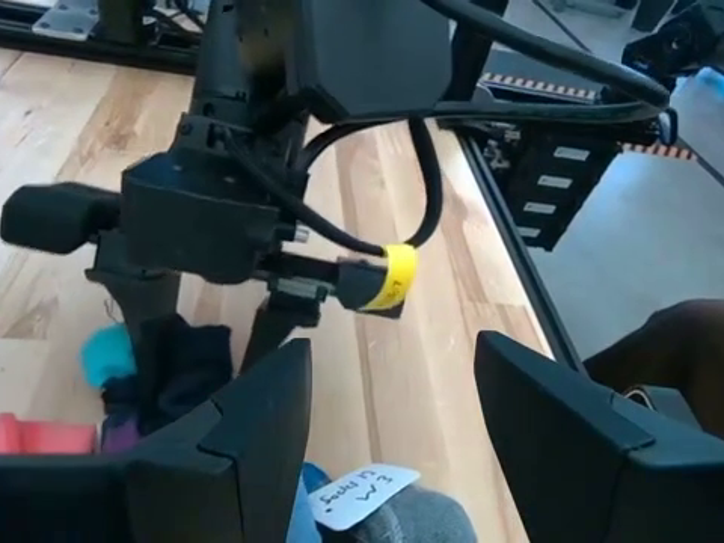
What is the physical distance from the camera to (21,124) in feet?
1.311

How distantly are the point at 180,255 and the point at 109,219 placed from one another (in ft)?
0.170

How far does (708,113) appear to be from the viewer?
2902 mm

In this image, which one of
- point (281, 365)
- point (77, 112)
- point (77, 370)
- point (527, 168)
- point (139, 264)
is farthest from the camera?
point (527, 168)

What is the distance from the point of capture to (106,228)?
0.677ft

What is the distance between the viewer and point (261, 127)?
19.5 centimetres

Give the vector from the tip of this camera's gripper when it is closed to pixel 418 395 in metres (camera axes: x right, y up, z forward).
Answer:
(0.027, -0.056, 0.188)

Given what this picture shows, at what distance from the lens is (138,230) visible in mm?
176

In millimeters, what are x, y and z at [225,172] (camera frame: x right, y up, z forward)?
(-53, 38, 186)

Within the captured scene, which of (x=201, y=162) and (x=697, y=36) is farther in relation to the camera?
(x=697, y=36)

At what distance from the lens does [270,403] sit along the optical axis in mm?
73

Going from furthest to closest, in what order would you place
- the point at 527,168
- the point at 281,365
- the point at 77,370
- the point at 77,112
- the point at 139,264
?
the point at 527,168 → the point at 77,112 → the point at 77,370 → the point at 139,264 → the point at 281,365

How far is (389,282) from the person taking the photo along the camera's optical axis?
0.228 meters

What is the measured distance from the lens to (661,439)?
6.3 centimetres

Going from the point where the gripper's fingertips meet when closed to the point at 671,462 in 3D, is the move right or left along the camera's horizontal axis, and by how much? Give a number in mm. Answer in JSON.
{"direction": "right", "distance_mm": 29}

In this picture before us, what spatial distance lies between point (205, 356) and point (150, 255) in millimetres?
72

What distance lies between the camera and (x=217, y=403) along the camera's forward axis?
7.2 cm

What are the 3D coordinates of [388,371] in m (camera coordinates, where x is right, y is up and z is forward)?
(0.016, -0.063, 0.306)

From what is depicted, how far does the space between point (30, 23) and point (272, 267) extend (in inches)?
18.91

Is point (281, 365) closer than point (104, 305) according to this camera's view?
Yes

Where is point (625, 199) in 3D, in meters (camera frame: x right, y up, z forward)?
(1.050, 0.286, 1.975)

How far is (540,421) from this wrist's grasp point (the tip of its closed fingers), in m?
0.038

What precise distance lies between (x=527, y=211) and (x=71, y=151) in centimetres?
54.1

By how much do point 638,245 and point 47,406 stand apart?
190.4 cm

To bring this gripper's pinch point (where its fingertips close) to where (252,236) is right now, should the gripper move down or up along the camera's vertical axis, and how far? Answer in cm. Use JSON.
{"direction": "up", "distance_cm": 3.3}

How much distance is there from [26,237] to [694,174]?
2.723m

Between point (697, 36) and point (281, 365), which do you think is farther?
point (697, 36)
